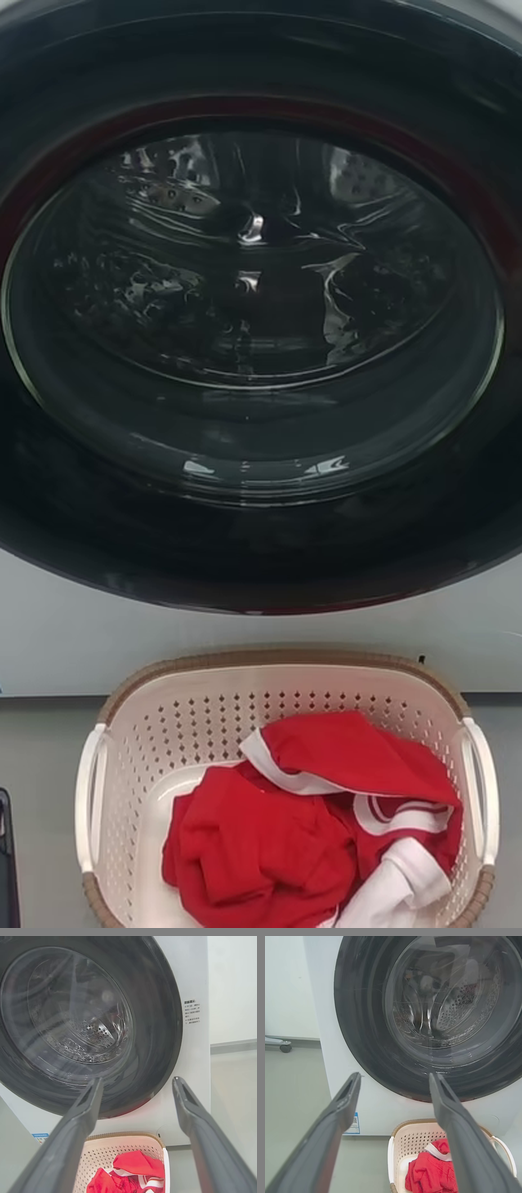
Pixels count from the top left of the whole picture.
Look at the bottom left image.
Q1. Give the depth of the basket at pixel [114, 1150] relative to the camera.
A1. 49.8 cm

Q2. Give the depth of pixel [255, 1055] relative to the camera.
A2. 93.8 cm

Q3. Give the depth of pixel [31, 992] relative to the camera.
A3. 40.4 cm

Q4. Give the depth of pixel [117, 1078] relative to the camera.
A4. 43.0 cm

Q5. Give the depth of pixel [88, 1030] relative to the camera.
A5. 44.6 cm

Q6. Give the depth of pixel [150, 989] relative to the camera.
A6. 31.2 cm

